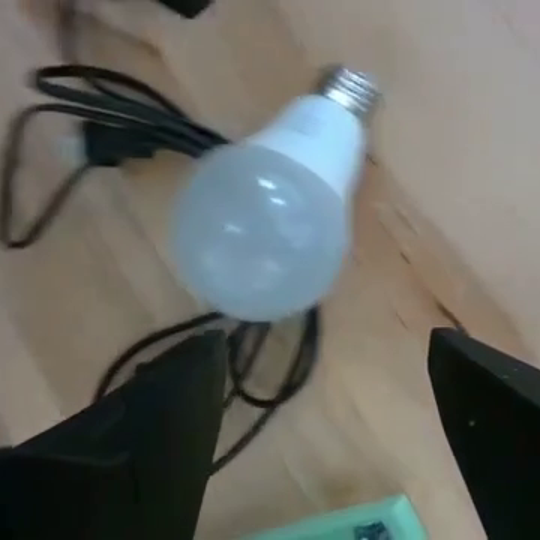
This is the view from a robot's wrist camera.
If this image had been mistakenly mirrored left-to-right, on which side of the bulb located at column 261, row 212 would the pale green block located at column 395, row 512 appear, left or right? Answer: left
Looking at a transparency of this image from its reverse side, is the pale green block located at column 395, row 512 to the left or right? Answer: left
